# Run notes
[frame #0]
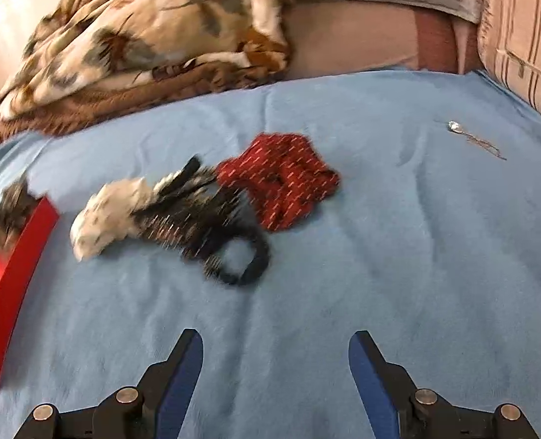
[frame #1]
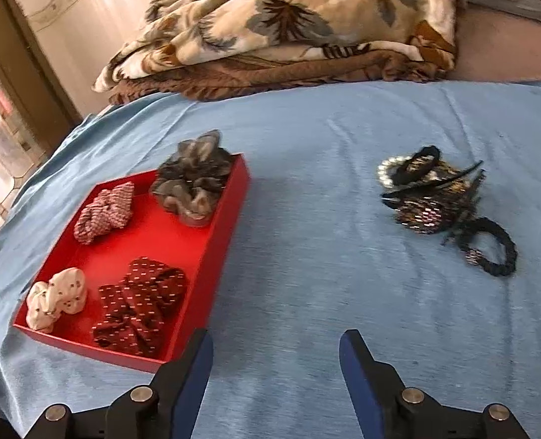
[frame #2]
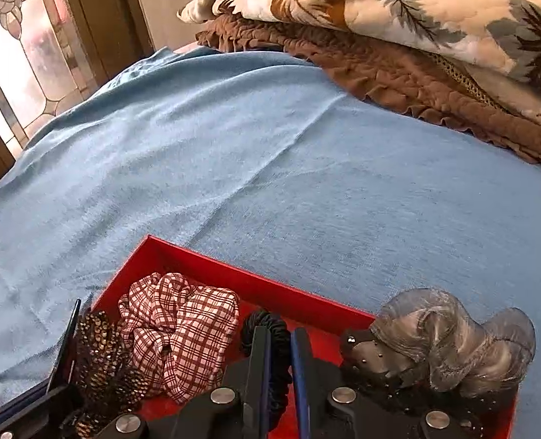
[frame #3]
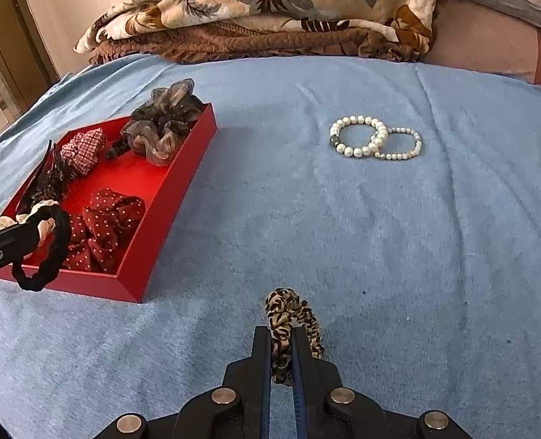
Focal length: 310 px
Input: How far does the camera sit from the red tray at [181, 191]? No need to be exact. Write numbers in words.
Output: twenty-eight centimetres
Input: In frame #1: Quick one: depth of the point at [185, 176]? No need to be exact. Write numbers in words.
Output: thirty-two centimetres
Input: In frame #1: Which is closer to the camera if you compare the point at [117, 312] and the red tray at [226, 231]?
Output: the point at [117, 312]
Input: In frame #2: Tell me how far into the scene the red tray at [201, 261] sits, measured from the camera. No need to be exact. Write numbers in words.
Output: seventeen centimetres
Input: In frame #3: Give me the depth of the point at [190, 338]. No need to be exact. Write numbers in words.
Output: eighteen centimetres
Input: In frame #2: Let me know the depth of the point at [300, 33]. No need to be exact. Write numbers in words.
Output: forty-two centimetres
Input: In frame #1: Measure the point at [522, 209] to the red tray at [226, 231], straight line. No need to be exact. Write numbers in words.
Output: twenty-nine centimetres
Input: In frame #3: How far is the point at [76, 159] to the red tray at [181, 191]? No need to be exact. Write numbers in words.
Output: eighteen centimetres
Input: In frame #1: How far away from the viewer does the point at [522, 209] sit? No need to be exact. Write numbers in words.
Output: twenty-two centimetres
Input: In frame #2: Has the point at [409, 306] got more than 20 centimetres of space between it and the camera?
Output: no
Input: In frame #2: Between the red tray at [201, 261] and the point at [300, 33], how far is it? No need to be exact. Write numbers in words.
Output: forty-one centimetres
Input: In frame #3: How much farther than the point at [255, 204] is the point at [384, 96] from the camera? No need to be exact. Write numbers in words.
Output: eleven centimetres
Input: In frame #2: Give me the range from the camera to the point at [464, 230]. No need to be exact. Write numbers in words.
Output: twenty-one centimetres
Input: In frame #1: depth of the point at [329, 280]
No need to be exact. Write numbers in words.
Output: twenty-three centimetres
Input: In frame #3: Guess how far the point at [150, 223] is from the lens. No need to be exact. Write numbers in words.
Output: twenty-two centimetres
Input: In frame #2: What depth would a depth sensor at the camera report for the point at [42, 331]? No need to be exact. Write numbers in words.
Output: eighteen centimetres
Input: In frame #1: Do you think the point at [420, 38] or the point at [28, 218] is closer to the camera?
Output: the point at [420, 38]
